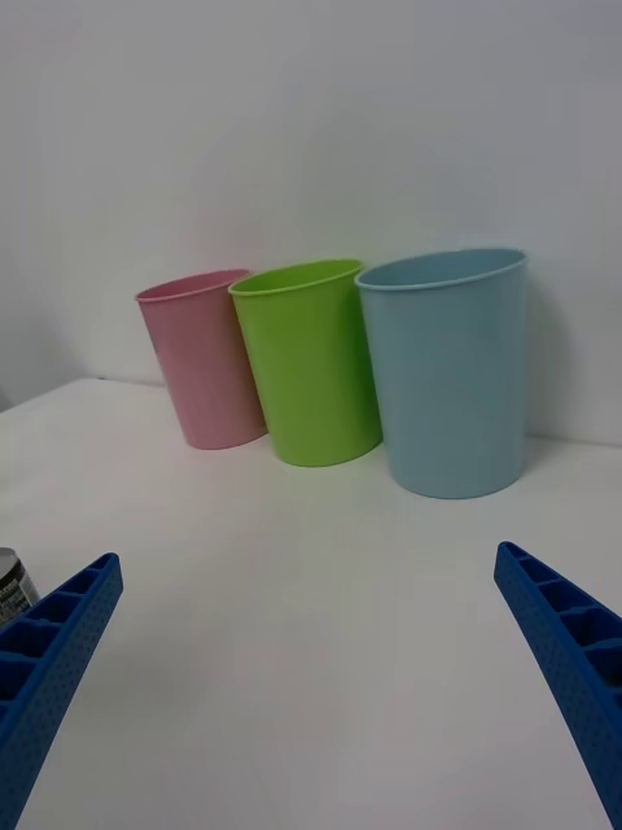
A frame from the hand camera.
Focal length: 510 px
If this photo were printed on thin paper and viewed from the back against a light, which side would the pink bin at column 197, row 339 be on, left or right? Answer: right
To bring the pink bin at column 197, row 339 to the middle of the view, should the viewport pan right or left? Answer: left
